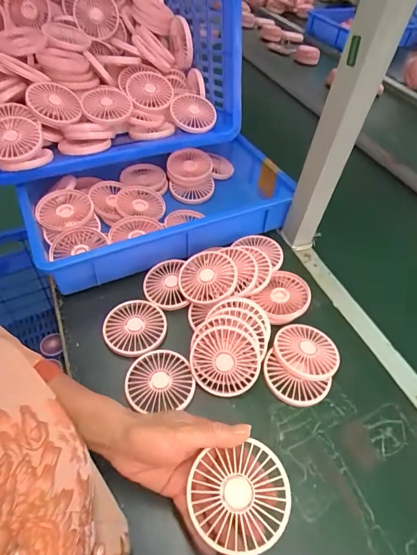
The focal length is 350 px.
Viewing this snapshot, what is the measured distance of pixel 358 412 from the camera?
1.441 ft

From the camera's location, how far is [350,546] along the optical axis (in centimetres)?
35.5

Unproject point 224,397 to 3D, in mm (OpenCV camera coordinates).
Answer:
(20, 152, 441)

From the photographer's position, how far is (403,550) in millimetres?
353

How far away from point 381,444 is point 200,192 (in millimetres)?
494

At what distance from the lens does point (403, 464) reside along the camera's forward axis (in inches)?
15.88

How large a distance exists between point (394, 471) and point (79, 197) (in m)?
0.590

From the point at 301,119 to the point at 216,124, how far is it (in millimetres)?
600

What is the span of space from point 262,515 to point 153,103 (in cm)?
65.0

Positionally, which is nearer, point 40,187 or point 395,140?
point 40,187

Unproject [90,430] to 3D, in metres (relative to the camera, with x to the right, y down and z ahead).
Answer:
(-0.111, 0.144, 0.328)

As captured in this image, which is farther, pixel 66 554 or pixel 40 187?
pixel 40 187

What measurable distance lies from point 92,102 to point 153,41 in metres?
0.211

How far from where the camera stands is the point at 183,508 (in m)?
0.316

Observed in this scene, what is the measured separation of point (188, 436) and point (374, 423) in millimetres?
259

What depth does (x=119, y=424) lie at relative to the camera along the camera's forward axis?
0.319 meters

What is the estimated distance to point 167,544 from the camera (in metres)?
0.363

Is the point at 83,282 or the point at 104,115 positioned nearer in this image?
the point at 83,282

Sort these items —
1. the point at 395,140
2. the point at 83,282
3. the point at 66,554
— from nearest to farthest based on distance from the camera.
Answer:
1. the point at 66,554
2. the point at 83,282
3. the point at 395,140

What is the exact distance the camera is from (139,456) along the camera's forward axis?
0.315m

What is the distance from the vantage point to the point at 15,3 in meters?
0.685

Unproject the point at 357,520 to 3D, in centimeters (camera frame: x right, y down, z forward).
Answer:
(15.8, 25.7, 36.9)

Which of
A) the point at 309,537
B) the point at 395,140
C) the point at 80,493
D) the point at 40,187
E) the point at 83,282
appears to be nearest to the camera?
the point at 80,493
